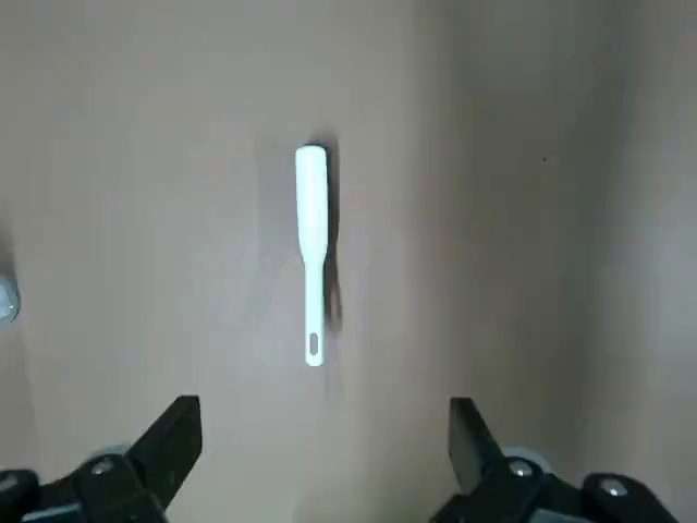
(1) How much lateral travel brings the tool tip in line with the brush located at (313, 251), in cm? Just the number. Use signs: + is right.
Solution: -4.6
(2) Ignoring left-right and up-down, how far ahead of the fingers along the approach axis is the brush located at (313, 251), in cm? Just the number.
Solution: 39.4
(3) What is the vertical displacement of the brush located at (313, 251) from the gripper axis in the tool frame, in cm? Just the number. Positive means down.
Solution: -2.2
